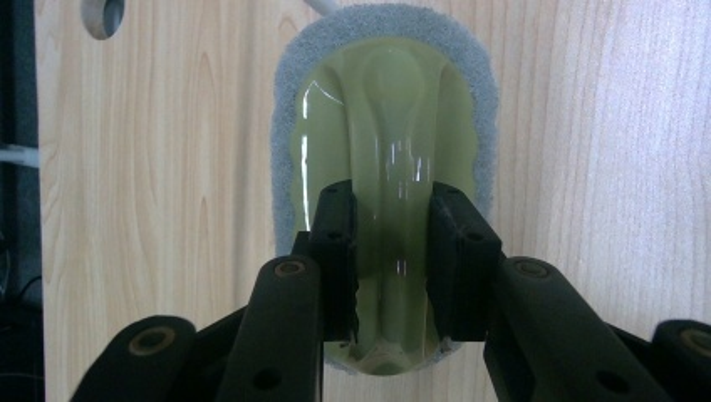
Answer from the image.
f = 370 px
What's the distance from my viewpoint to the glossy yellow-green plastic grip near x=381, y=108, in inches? about 3.8 inches
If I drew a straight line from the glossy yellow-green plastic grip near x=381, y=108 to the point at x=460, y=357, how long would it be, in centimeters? about 15.8 centimeters
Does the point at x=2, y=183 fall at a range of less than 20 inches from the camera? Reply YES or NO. NO
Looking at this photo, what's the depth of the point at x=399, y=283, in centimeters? about 9.7 centimeters
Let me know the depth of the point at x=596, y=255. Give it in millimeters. about 169 millimeters
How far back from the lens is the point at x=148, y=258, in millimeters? about 278 millimeters
